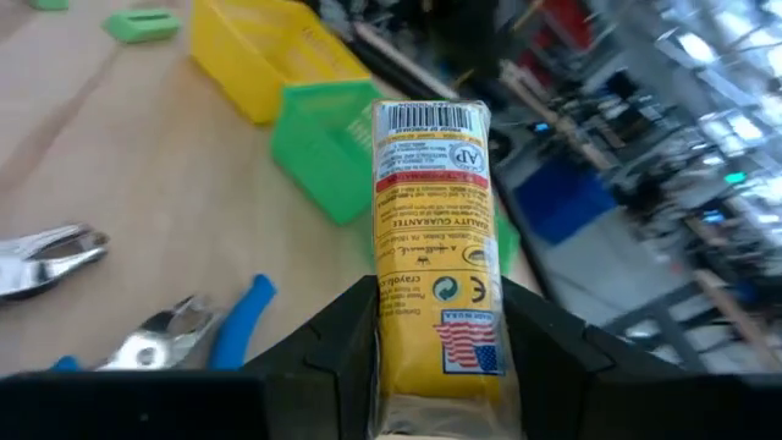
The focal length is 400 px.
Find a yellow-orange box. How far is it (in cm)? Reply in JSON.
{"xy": [434, 232], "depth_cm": 9.2}
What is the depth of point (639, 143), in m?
4.480
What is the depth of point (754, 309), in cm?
232.7
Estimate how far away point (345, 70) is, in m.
0.431
